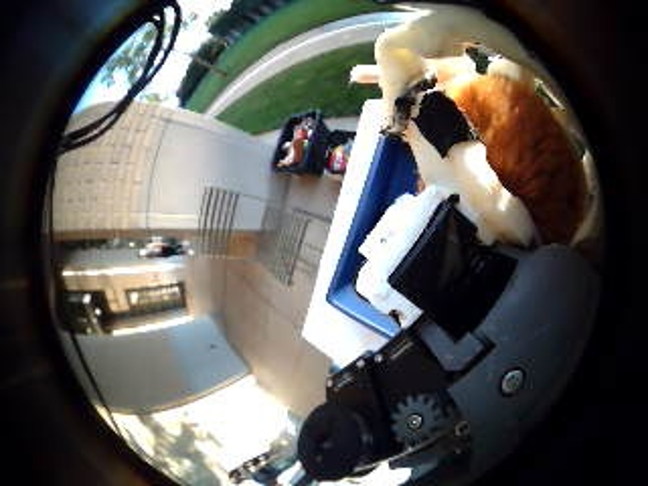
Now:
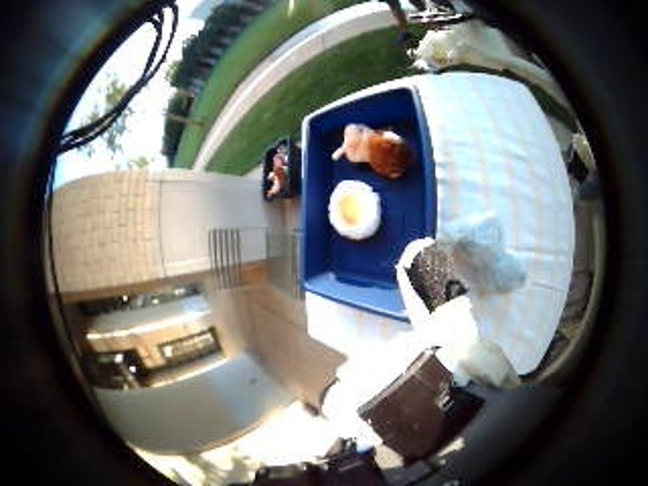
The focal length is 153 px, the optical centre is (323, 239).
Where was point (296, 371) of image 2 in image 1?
[258, 347]
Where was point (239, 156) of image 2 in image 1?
[256, 115]
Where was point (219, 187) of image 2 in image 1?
[227, 141]
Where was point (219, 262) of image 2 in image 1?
[209, 223]
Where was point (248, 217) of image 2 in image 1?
[250, 182]
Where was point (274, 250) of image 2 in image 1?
[269, 223]
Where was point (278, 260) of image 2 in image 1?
[269, 235]
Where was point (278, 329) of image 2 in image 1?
[250, 302]
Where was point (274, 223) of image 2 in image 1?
[275, 196]
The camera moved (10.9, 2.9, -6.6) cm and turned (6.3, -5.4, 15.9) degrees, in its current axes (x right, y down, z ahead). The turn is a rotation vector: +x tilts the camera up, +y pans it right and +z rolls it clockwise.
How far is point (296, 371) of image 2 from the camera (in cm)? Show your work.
Same point in image 1: (258, 347)
Lens distortion: too large to triangulate
Estimated depth ≈ 186.6 cm
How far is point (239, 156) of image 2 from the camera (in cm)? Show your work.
Same point in image 1: (256, 115)
Lens distortion: too large to triangulate
Estimated depth ≈ 237.9 cm
